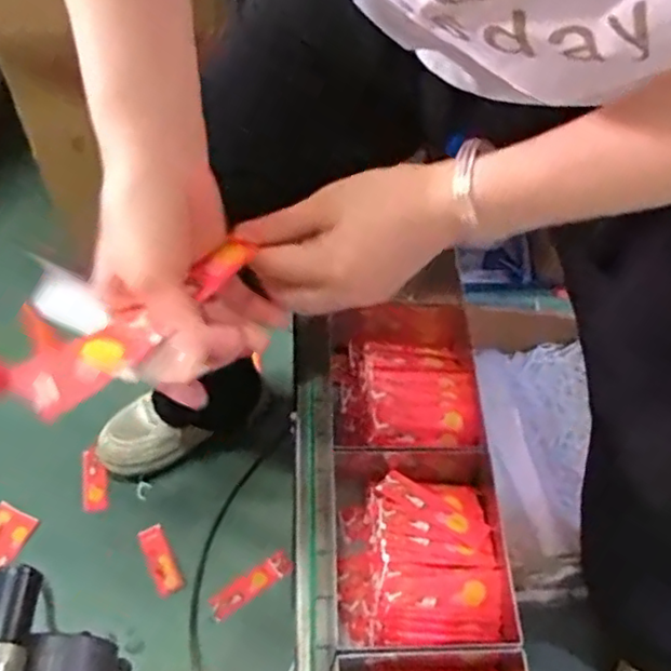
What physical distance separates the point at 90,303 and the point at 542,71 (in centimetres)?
43.3

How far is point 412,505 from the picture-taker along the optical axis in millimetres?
523

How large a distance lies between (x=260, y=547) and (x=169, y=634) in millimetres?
150

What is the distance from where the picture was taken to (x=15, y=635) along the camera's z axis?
0.45 m

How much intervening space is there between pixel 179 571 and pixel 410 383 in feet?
1.45

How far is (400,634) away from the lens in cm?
46.9

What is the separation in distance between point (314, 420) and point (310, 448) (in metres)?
0.03

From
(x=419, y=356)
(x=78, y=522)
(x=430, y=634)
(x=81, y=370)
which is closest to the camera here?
(x=81, y=370)

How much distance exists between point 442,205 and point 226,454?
65.5 cm

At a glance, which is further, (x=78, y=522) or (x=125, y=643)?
(x=78, y=522)

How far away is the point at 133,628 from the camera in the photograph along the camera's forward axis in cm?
80.5

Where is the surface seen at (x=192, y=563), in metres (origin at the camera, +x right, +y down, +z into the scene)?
(-0.183, 0.293, 0.847)

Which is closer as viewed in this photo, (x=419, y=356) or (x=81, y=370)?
(x=81, y=370)

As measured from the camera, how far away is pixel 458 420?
1.862ft

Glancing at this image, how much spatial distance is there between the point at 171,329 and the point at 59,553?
0.64 metres

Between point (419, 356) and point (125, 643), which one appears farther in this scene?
point (125, 643)

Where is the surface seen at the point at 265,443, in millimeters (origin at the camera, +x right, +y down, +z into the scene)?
(-99, 154, 937)

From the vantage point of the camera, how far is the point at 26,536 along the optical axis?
0.85 m

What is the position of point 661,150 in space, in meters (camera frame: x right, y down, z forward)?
(0.156, -0.088, 0.317)

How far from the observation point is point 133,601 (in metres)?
0.83

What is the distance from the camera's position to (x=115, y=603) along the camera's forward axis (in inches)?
32.45

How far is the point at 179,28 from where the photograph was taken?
1.173 ft

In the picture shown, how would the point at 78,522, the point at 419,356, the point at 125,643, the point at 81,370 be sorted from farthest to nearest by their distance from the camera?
the point at 78,522 > the point at 125,643 > the point at 419,356 > the point at 81,370
